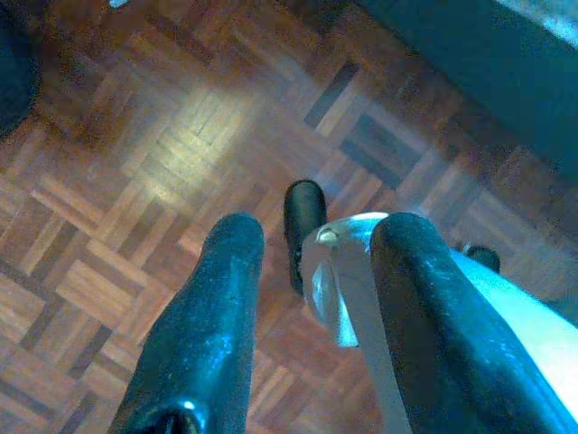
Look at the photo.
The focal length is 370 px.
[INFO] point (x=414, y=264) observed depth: 7.5 cm
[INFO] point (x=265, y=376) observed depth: 68.1 cm
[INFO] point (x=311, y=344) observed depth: 67.5 cm
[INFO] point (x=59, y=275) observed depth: 63.9 cm
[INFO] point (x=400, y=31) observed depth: 56.9 cm
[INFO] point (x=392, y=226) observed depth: 9.2 cm
